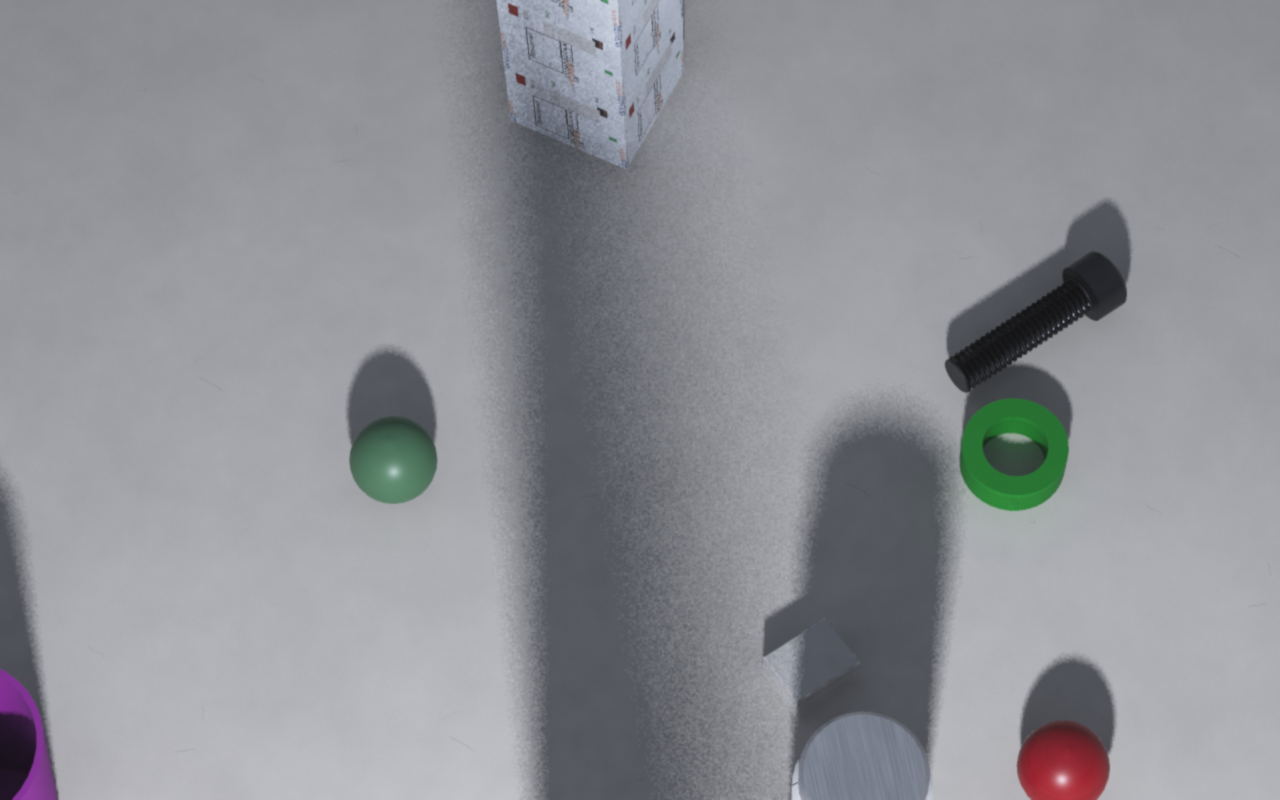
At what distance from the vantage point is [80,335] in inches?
63.17

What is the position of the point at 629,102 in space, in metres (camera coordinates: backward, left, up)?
(-1.589, 0.005, 0.149)

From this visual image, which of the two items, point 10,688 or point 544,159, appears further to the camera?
point 544,159

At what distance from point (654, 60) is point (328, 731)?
0.375m

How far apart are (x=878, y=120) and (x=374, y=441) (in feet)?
1.062

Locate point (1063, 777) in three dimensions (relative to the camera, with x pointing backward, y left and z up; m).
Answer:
(-1.449, -0.193, -0.172)

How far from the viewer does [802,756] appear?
134.5 cm

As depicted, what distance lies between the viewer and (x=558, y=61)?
157.4cm

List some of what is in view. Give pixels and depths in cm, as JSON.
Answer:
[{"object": "bolt", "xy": [1041, 320], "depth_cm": 156.9}]

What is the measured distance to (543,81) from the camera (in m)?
1.599

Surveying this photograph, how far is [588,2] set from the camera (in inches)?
59.43

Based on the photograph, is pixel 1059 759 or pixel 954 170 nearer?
pixel 1059 759

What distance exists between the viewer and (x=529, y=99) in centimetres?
162.3

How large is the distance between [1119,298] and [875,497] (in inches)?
6.24

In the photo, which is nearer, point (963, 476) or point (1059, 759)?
point (1059, 759)

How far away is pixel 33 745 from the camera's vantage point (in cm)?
145.3

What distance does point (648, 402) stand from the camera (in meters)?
1.580

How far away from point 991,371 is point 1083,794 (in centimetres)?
22.6
